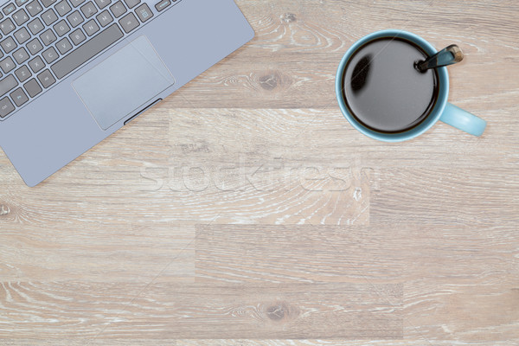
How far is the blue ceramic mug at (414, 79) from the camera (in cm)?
49.0
